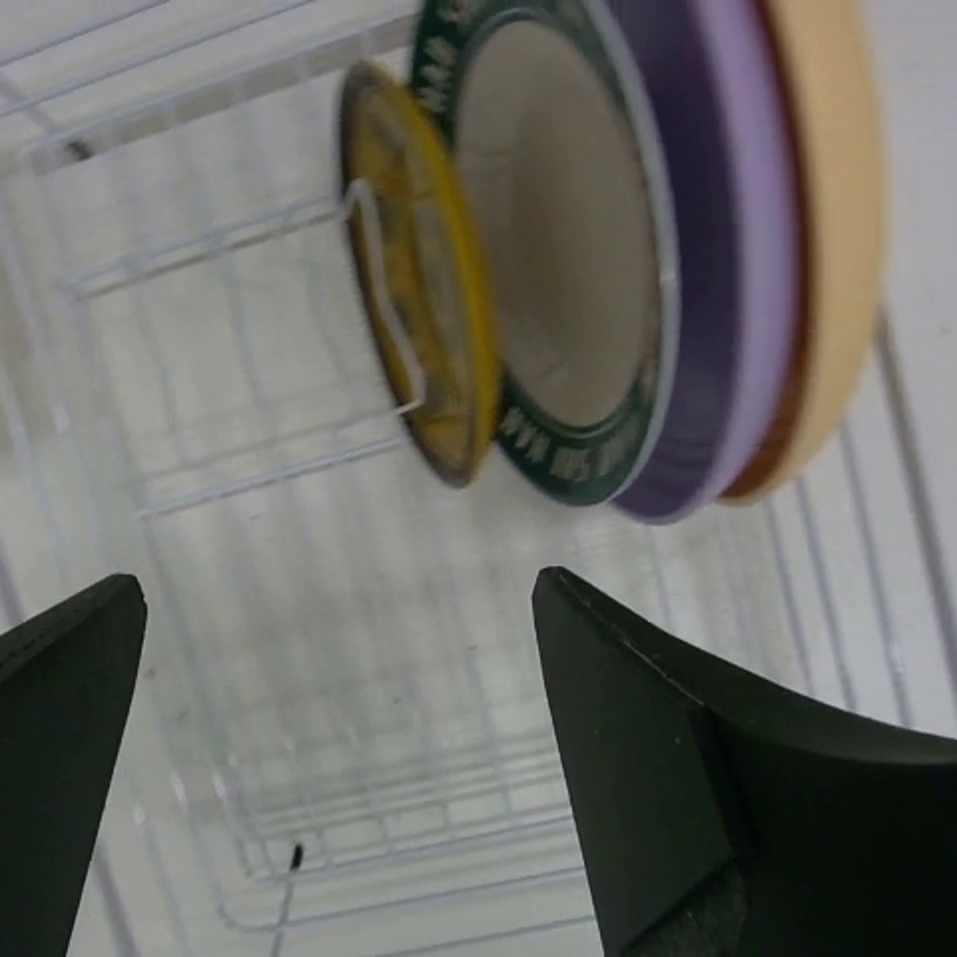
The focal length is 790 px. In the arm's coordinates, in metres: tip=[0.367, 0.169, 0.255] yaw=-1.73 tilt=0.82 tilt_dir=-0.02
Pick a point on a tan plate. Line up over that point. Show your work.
Tan plate: at (820, 34)
Going straight down, the gripper lands at: (423, 494)
Error right in the image ≈ 0.092 m
Error up in the image ≈ 0.105 m
Image right, in the arm's axes = (cos(yaw), sin(yaw)) = (cos(-1.73), sin(-1.73)) = (-0.159, -0.987)
Image up, in the arm's axes = (-sin(yaw), cos(yaw)) = (0.987, -0.159)
Move = error right × image right + error up × image up = 0.092 × (-0.159, -0.987) + 0.105 × (0.987, -0.159) = (0.089, -0.107) m
Target = tip + move = (0.367, 0.169) + (0.089, -0.107) = (0.456, 0.062) m
Length of the move = √(0.089² + (-0.107)²) = 0.139 m
Lined up before moving (within 0.02 m)? 0.139 ≥ 0.02, so no
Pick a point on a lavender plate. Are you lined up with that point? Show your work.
Lavender plate: at (704, 54)
Going straight down, the gripper lands at: (423, 494)
Error right in the image ≈ 0.072 m
Error up in the image ≈ 0.106 m
Image right, in the arm's axes = (cos(yaw), sin(yaw)) = (cos(-1.73), sin(-1.73)) = (-0.159, -0.987)
Image up, in the arm's axes = (-sin(yaw), cos(yaw)) = (0.987, -0.159)
Move = error right × image right + error up × image up = 0.072 × (-0.159, -0.987) + 0.106 × (0.987, -0.159) = (0.093, -0.088) m
Target = tip + move = (0.367, 0.169) + (0.093, -0.088) = (0.460, 0.081) m
Length of the move = √(0.093² + (-0.088)²) = 0.128 m
Lined up (within 0.02 m)? 0.128 ≥ 0.02, so no
